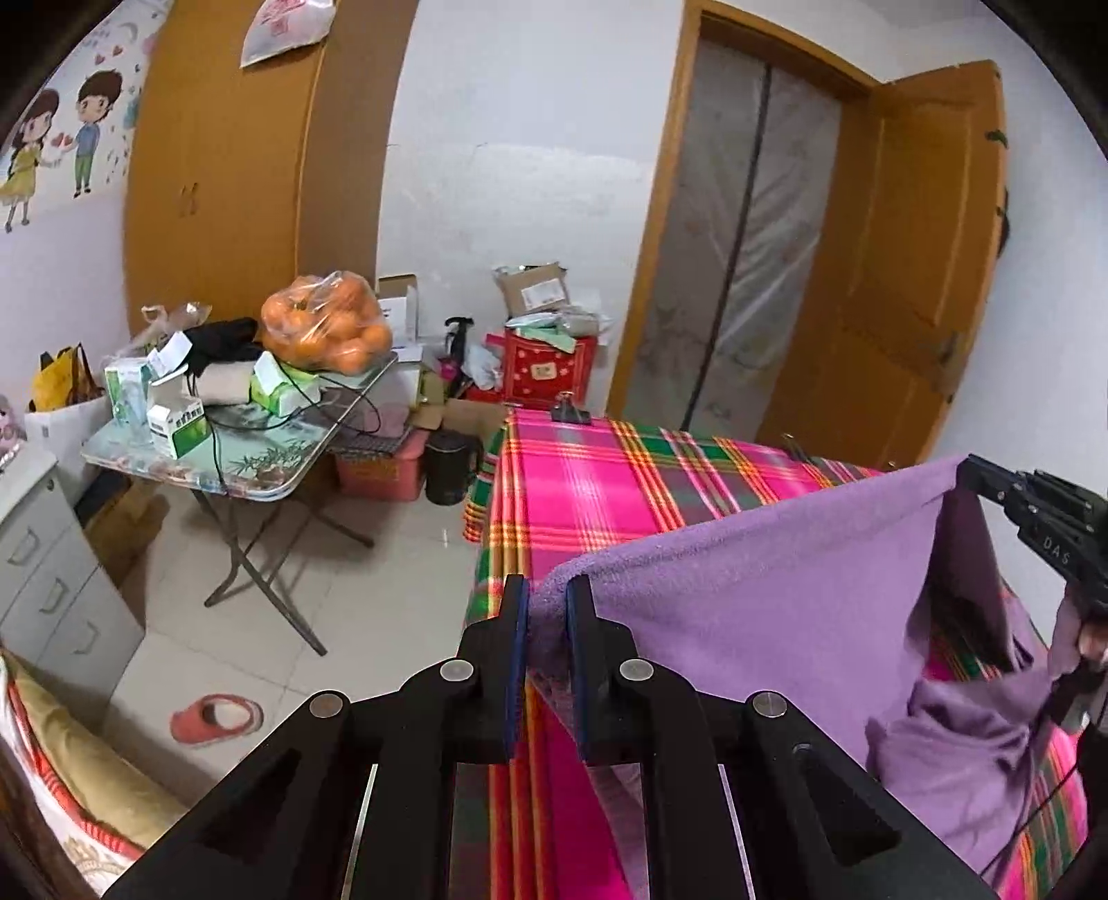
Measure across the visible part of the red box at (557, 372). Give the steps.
True span ≈ 28.3 cm
Edges: (503, 367), (589, 375)
Apparent span = √((589 − 503)² + (375 − 367)²) = 86 px
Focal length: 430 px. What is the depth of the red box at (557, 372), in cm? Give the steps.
Depth = focal length × true span / apparent span = 430 × 28.3 / 86 = 141.5 cm
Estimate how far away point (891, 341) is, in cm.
98.5
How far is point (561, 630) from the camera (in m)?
0.112
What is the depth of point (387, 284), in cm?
137.4
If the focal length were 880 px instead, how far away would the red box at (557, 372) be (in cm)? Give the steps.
Depth = focal length × true span / apparent span = 880 × 28.3 / 86 = 289.6 cm
